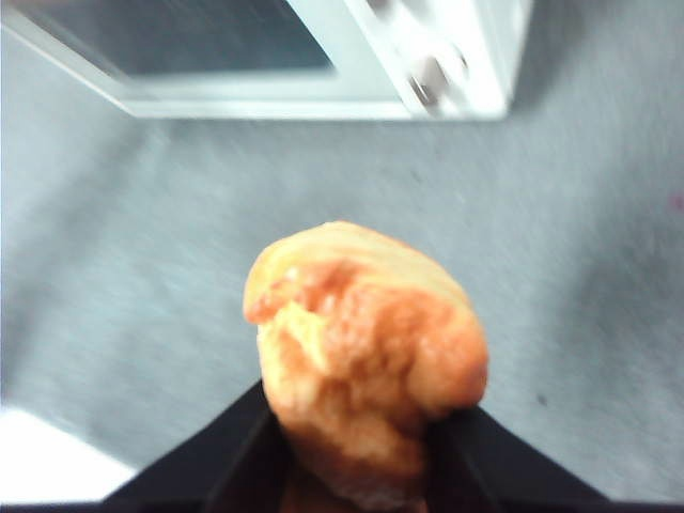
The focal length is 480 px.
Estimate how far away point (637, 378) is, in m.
0.252
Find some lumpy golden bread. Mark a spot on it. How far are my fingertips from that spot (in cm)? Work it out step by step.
Where the fingertips would meet: pixel (354, 370), depth ~ 12.3 cm
Lumpy golden bread: pixel (363, 359), depth ~ 7.9 cm
Ahead = object depth - fingertip depth = 7.9 - 12.3 = -4.4 cm
Right of the fingertips ~ 0.1 cm
Down from the fingertips ~ -1.3 cm
Total distance = sqrt(ahead**2 + right**2 + down**2) = sqrt((-4.4)**2 + 0.1**2 + (-1.3)**2) = 4.6 cm
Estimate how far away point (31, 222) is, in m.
0.533
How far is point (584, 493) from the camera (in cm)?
6.7
